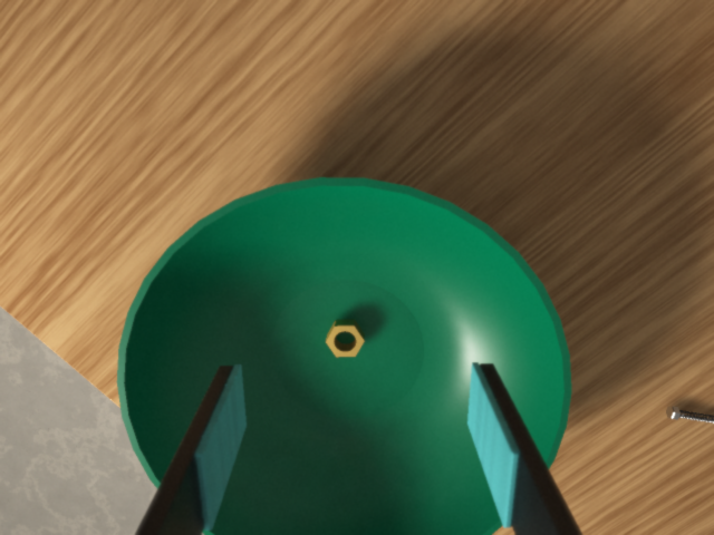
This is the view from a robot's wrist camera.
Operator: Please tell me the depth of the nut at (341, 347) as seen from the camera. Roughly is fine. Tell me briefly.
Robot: 252 mm from the camera.
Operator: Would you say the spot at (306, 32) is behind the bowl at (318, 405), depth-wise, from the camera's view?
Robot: No
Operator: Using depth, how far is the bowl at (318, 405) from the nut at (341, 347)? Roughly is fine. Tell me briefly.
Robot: 37 mm or so.
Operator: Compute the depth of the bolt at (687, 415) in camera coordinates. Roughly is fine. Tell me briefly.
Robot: Approximately 262 mm.
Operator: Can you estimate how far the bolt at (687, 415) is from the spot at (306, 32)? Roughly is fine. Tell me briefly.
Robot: Best guess: 261 mm.
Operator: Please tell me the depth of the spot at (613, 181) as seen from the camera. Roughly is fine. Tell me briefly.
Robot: Its depth is about 233 mm.
